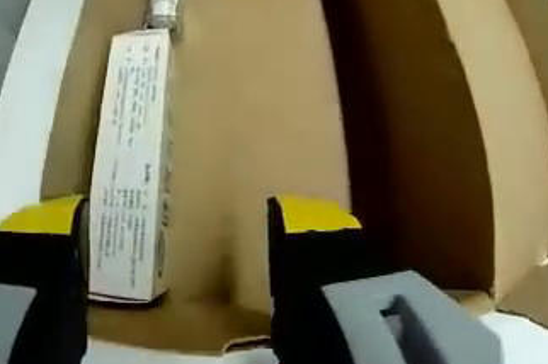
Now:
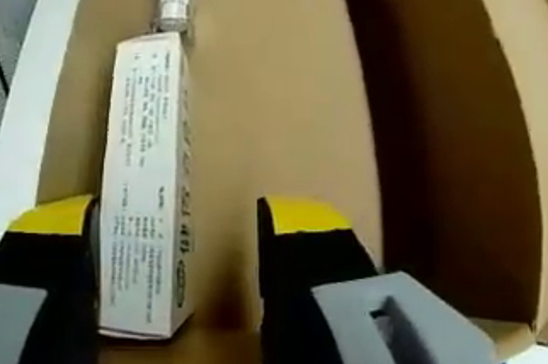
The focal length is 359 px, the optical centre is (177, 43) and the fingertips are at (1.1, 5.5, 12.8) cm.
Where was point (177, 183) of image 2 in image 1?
[161, 162]
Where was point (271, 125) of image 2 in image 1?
[250, 116]
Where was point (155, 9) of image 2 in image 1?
[147, 6]
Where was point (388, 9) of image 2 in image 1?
[361, 16]
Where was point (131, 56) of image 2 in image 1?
[125, 49]
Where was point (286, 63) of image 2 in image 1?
[266, 61]
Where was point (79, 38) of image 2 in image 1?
[83, 26]
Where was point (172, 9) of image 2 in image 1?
[163, 7]
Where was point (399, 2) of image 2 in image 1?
[370, 10]
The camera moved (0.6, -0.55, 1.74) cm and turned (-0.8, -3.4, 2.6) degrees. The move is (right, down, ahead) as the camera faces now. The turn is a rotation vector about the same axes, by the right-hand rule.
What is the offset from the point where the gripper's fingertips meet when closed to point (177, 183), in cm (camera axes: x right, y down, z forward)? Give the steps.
In image 1: (161, 162)
Lens distortion: too large to triangulate
Depth by eye ≈ 11.6 cm
Right of the camera ≈ 0.0 cm
Down from the camera ≈ 4.8 cm
From the fingertips = (right, down, depth) − fingertips = (0.0, 4.8, 11.6) − (1.1, 5.5, 12.8) = (-1.1, -0.7, -1.2) cm
Between the fingers? yes
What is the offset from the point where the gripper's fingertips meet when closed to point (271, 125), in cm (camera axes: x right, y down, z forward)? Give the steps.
In image 1: (250, 116)
Lens distortion: too large to triangulate
Depth by eye ≈ 17.9 cm
Right of the camera ≈ 4.9 cm
Down from the camera ≈ 4.3 cm
From the fingertips = (right, down, depth) − fingertips = (4.9, 4.3, 17.9) − (1.1, 5.5, 12.8) = (3.8, -1.2, 5.1) cm
Between the fingers? no
